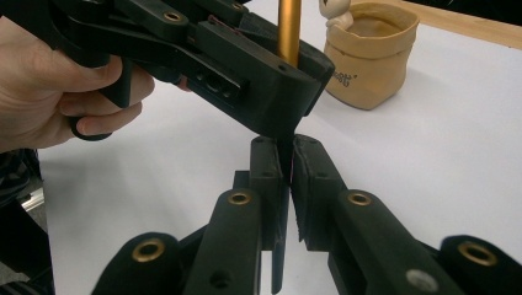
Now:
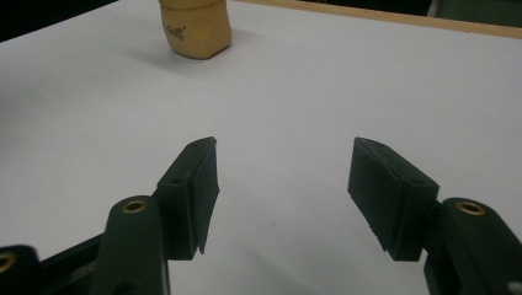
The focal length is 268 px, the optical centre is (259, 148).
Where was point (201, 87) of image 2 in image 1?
[366, 157]
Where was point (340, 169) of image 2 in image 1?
out of view
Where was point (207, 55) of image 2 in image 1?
[370, 107]
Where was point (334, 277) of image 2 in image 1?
out of view
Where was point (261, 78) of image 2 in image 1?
[448, 159]
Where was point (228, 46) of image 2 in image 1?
[394, 94]
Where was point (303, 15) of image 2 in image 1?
[494, 52]
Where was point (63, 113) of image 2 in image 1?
[214, 157]
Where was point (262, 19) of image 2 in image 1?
[433, 52]
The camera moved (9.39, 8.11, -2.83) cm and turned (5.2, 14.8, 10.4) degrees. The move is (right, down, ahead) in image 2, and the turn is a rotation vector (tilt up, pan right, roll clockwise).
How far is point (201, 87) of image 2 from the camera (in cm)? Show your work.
Match in image 1: (366, 157)
Lens distortion: small
Corrected for the turn = (366, 157) rotated by (-5.2, -14.8, -10.4) degrees = (294, 168)
Shift in x = 294 - 201 = 93 px
Pixels from centre = 294 - 259 = 35 px
Depth = (focal length × move right - pixels from centre × move ahead) / shift = (268 × 9.39 - 35 × (-2.83)) / 93 = (2516.52 - (-99.05)) / 93 = 2615.57 / 93 = 28.1 cm
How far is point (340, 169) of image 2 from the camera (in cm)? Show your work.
Match in image 1: out of view, so can't triangulate
Depth by eye ≈ 18.4 cm
